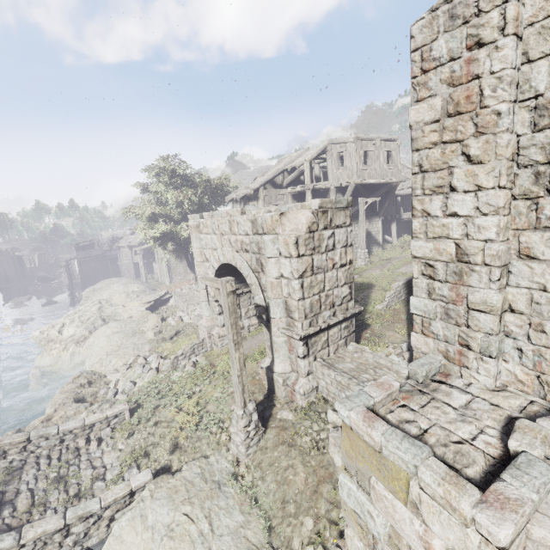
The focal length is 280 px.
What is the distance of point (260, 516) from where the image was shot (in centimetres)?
625

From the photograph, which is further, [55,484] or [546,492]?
[55,484]

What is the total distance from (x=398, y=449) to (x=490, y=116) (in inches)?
172

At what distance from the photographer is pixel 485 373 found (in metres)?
4.38

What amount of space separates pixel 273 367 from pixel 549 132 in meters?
8.04

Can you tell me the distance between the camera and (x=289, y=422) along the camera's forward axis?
7.92 m

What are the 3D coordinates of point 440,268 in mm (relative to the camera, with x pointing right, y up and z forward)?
(2766, 108, 4598)

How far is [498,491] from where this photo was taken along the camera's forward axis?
2.62 m

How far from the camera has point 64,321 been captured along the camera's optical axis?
20.5 metres

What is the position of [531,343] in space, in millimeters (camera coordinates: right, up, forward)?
(3757, -1001, 4027)

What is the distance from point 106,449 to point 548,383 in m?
11.8

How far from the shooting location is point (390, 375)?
7.84 metres

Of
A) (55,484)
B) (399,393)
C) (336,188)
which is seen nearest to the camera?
(399,393)

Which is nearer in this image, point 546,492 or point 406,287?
point 546,492

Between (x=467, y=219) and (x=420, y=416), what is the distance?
2.98 meters

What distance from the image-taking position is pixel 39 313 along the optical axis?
41344 mm

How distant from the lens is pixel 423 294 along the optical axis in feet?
16.2

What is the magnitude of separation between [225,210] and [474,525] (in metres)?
9.65

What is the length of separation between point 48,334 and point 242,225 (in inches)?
730

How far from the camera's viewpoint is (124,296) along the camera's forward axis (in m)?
25.2

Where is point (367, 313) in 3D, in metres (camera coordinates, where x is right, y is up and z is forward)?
(4.21, -1.74, 12.52)

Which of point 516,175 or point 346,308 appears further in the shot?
point 346,308

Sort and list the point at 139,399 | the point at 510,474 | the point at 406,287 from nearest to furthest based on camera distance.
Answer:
the point at 510,474
the point at 139,399
the point at 406,287
